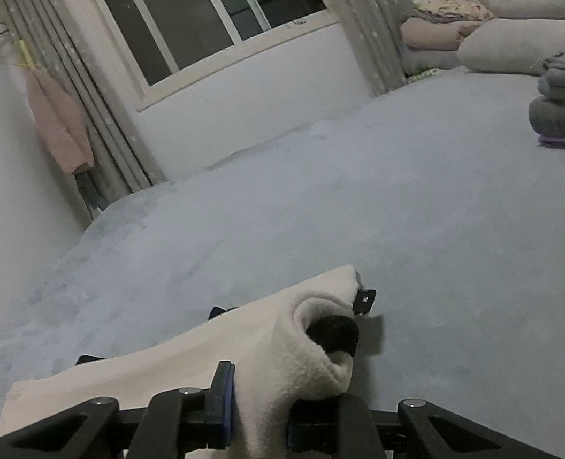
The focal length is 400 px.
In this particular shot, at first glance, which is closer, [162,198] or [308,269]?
[308,269]

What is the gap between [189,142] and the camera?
244.2 centimetres

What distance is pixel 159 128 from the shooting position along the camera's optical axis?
2.40 m

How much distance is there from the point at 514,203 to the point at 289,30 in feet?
7.70

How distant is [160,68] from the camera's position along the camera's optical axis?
7.927 ft

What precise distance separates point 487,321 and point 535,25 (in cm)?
93.3

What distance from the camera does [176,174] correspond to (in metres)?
2.48

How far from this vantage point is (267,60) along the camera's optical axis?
2.34 metres

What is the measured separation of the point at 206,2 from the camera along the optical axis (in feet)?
7.59

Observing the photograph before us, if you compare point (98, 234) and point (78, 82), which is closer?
point (98, 234)

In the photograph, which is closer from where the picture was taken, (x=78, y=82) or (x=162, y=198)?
(x=162, y=198)

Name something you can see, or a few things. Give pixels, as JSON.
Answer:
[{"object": "cream garment", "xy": [277, 364]}, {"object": "window", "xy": [197, 0]}]

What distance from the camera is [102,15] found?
2173 millimetres

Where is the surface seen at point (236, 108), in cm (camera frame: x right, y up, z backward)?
(-27.5, 76.3, -241.0)

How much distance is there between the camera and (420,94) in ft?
3.42

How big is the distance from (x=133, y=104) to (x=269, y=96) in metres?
0.86

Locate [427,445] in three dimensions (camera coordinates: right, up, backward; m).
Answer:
(0.029, -0.041, -0.066)

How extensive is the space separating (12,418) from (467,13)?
2.17 metres
